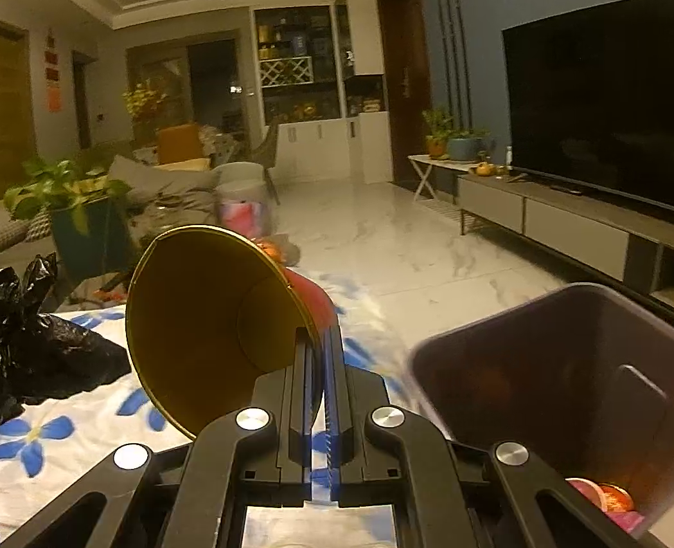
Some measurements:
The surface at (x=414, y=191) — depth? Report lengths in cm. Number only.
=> 377.2
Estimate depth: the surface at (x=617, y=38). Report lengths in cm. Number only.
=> 111.6
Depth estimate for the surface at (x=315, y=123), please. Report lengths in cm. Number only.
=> 471.2
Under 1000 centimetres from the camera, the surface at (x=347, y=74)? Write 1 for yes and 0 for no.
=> 1
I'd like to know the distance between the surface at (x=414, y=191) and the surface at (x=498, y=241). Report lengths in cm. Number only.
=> 163.6
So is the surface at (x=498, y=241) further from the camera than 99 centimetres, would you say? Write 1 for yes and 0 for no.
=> 1
